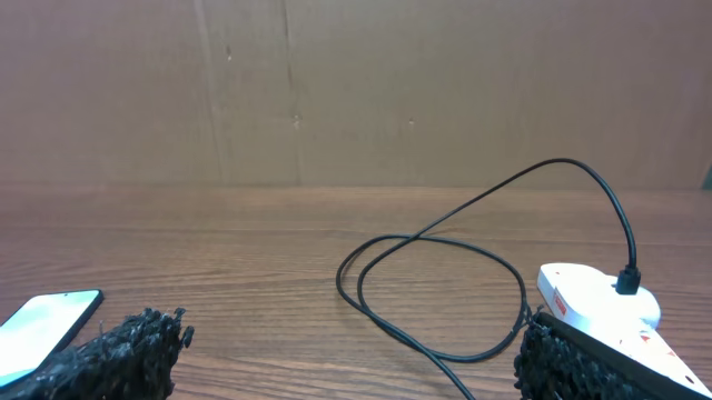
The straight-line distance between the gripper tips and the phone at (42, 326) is 15.1 in.
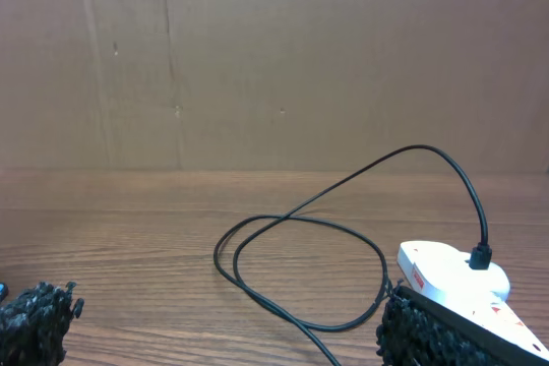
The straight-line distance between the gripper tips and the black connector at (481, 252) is 12.2 in.
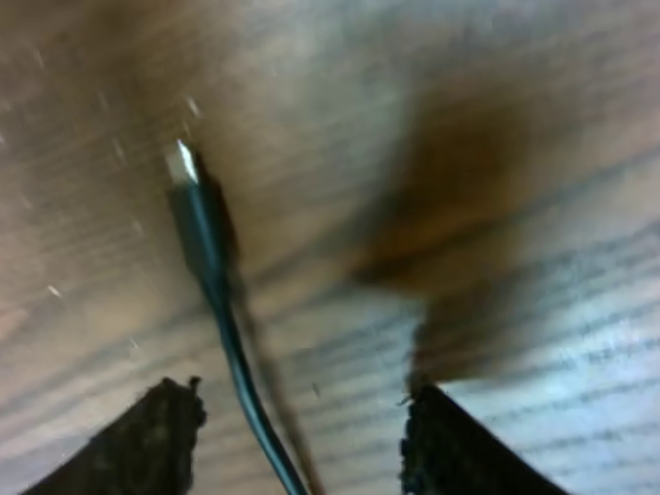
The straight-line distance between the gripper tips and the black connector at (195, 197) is 2.0 in.
